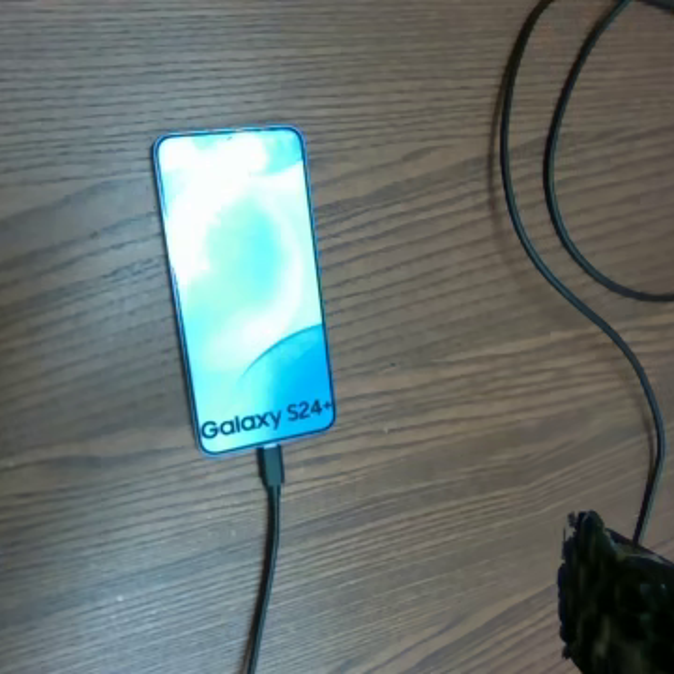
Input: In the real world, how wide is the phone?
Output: 2.9 in
